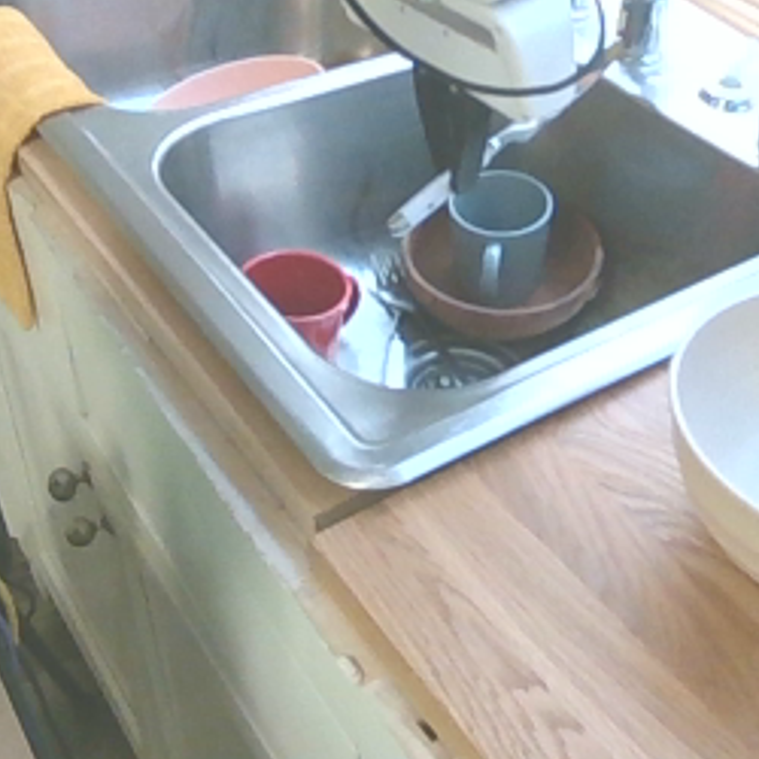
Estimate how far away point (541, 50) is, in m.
0.665
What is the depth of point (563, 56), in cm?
67.6
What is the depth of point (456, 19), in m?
0.707
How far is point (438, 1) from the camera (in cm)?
71.5
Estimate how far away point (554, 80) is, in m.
0.679
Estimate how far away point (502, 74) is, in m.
0.687
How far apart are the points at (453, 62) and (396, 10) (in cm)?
6.0
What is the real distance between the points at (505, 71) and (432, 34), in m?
0.071
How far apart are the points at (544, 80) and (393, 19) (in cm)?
13.5
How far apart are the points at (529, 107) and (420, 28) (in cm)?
10.4
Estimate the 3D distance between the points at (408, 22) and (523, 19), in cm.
11.6
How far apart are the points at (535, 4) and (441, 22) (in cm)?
7.8
